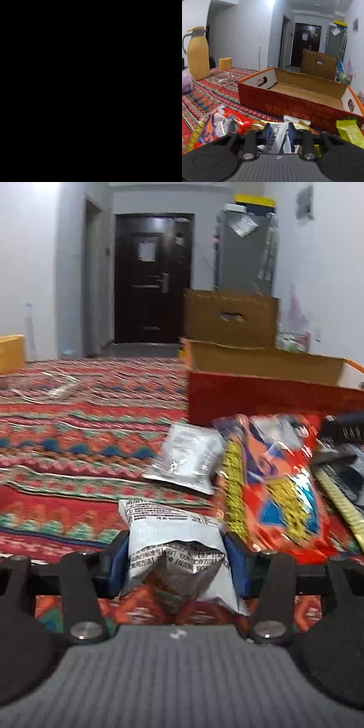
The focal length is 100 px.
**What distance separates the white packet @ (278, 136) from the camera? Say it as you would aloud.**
One hundred thirty-nine millimetres

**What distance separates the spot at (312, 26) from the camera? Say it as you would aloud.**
Three thousand six hundred forty-three millimetres

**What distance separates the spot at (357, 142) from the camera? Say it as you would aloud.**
One hundred two millimetres

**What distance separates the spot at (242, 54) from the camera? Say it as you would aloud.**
Two thousand nine hundred seventy-one millimetres

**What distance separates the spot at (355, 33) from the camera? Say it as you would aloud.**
One thousand three hundred seventy-one millimetres

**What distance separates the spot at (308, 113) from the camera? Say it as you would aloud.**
Two hundred five millimetres

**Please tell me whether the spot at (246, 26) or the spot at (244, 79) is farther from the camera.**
The spot at (246, 26)

